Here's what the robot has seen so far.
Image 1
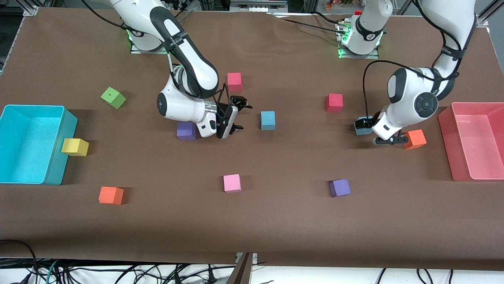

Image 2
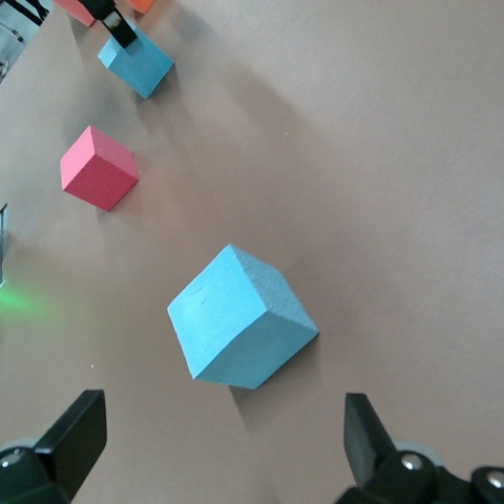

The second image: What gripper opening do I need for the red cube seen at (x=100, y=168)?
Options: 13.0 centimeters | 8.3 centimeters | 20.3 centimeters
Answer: 8.3 centimeters
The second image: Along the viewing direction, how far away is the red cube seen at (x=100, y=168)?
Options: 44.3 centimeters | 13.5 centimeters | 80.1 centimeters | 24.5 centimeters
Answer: 44.3 centimeters
